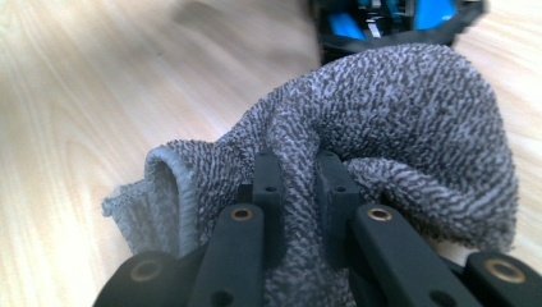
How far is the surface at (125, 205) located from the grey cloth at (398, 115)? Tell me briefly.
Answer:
The distance from the surface at (125, 205) to the grey cloth at (398, 115) is 9.8 cm.
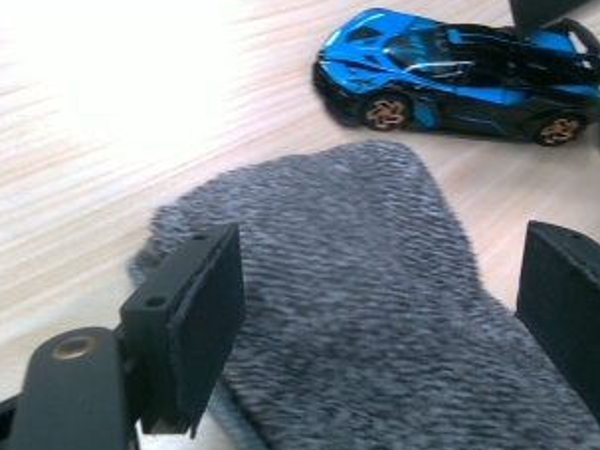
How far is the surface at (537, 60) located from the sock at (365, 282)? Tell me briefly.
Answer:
The distance from the surface at (537, 60) to the sock at (365, 282) is 15.2 cm.
